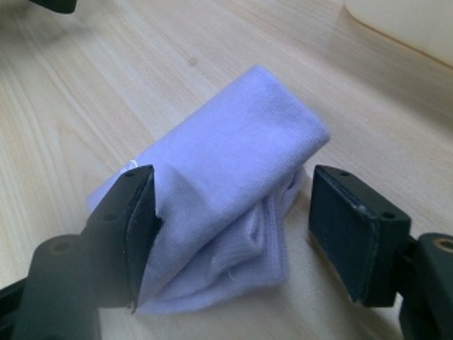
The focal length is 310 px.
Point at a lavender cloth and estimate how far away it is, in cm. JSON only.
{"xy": [228, 159], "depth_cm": 8.9}
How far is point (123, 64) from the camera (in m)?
0.183
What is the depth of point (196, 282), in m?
0.101
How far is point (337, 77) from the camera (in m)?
0.138
